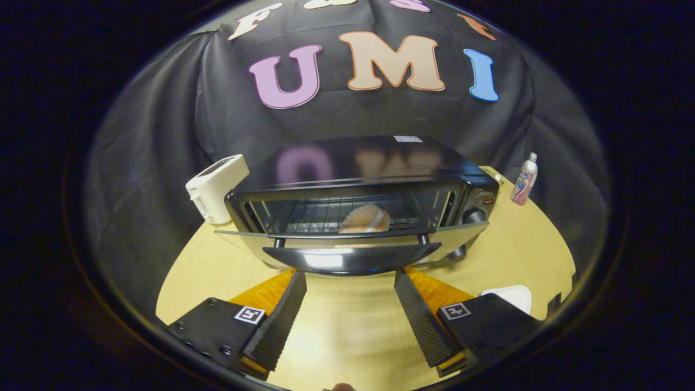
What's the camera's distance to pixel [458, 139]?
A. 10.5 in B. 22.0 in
B
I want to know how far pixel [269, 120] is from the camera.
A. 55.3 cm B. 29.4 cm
A
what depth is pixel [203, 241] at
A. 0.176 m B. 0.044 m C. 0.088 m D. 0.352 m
D
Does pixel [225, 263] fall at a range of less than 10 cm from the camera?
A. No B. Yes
A
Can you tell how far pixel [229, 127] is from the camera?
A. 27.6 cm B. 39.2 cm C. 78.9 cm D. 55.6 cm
D
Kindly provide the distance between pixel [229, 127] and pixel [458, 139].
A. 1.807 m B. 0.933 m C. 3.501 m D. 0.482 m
B
